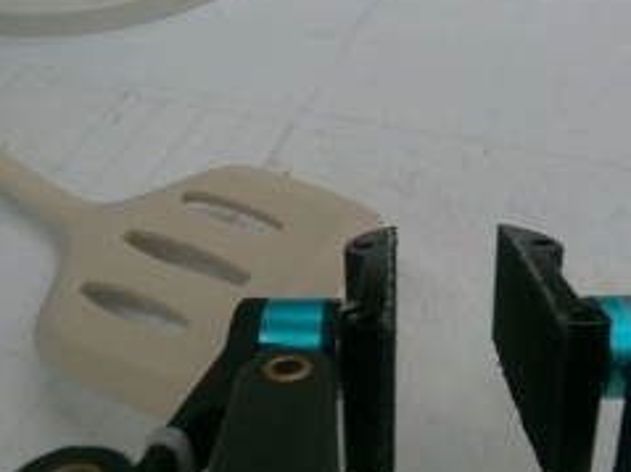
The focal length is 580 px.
what is distance of point (336, 106) to the camera
Measure in m.
=> 0.236 metres
what is distance of point (347, 19) to the camera
Measure in m.
=> 0.279 metres
what is distance of point (51, 344) to the camera
Measure in m.
=> 0.170 metres
what is distance of point (167, 462) to the camera
Measure in m.
=> 0.064 metres
what is distance of point (605, 341) to the camera
Measure in m.
=> 0.070 metres
